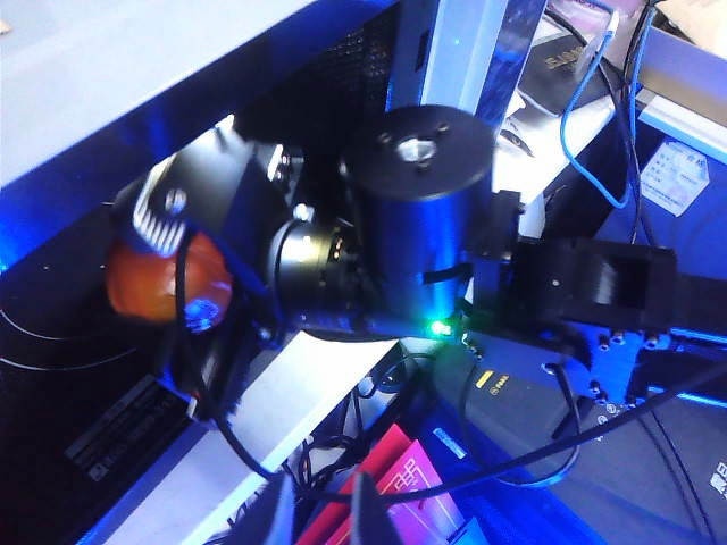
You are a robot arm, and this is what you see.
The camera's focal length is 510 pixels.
- Compute the depth of the spot at (569,183) in camera coordinates. (Unit: inches)
- Roughly 30.3 inches from the viewpoint.
- depth check: the orange located at (153,278) vs the spot at (688,41), which is farther
- The spot at (688,41) is the farther one.
- How far away does the spot at (303,236) sit from the point where this was shot (inches)?
- Close to 10.5 inches.
- closer to camera: the spot at (360,40) or the spot at (662,418)?
- The spot at (360,40) is the nearer one.
- Between the orange located at (153,278) and the spot at (360,40), what's the distance (inches)?
- They're about 6.5 inches apart.
